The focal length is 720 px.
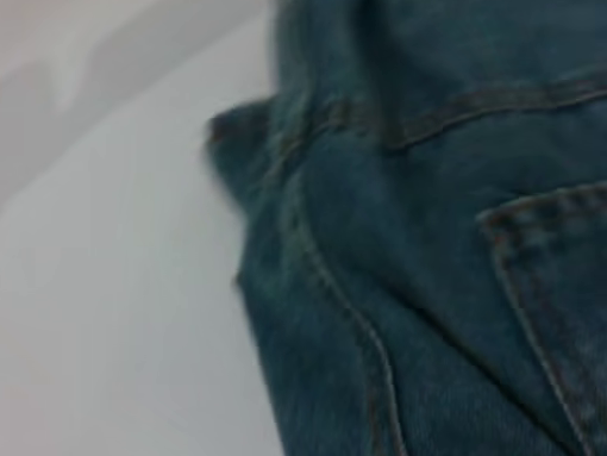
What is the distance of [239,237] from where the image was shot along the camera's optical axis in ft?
1.030

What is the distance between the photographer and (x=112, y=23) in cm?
42.7

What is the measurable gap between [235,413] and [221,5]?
22.5 cm

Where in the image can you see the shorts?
(482, 225)

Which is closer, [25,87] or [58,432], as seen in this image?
[58,432]

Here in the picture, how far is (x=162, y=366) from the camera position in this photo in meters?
0.303

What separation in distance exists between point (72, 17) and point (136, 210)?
0.168 meters

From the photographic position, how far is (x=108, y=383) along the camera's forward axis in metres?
0.310

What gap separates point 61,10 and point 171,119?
14.8 cm

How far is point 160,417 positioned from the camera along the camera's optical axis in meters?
0.291

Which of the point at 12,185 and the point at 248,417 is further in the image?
the point at 12,185

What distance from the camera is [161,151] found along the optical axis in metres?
0.361

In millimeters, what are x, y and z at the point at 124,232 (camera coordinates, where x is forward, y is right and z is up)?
(347, -86, -2)

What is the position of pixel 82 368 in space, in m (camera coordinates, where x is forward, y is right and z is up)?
(0.321, -0.097, -0.062)

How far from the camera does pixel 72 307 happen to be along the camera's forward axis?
1.115 ft

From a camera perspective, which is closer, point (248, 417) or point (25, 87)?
point (248, 417)

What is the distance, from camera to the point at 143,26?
413mm

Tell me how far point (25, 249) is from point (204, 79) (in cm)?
12.7
